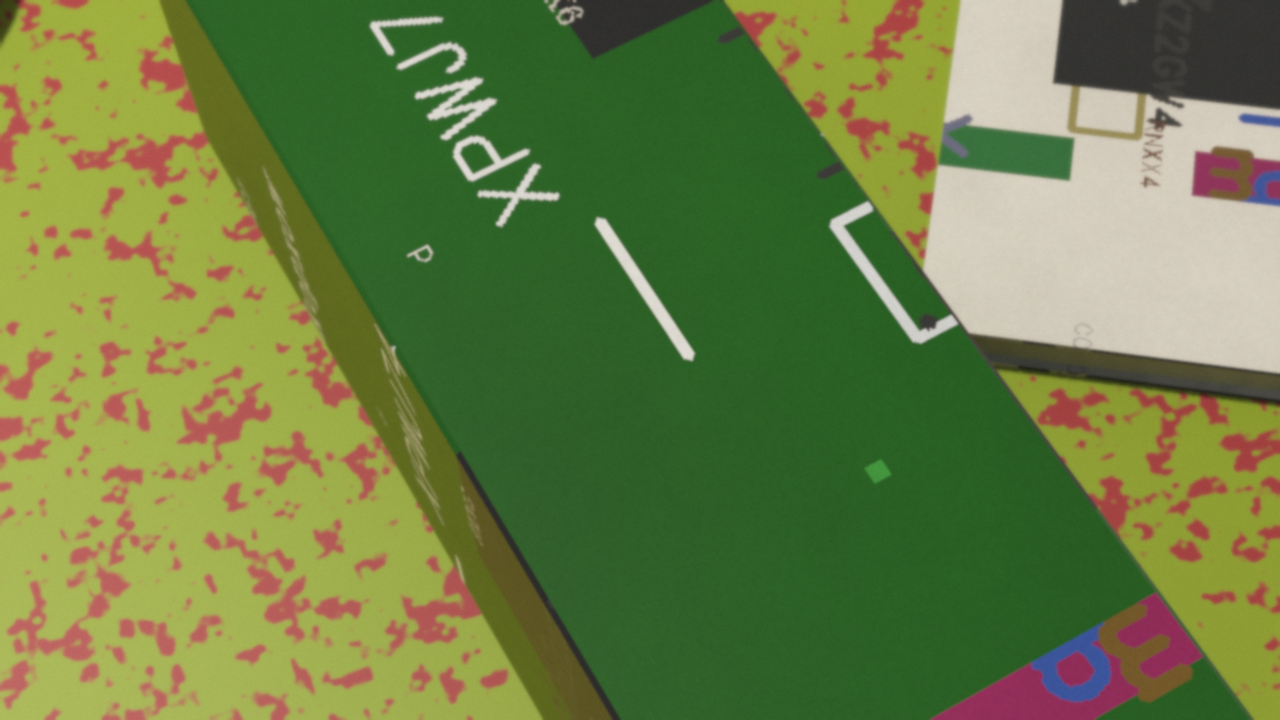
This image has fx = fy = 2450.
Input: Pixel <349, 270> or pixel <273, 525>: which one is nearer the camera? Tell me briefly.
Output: Pixel <349, 270>, it seems.
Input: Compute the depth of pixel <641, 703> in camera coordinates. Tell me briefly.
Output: Roughly 30.6 cm.
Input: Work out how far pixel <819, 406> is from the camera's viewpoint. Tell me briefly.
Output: Roughly 32.5 cm from the viewpoint.
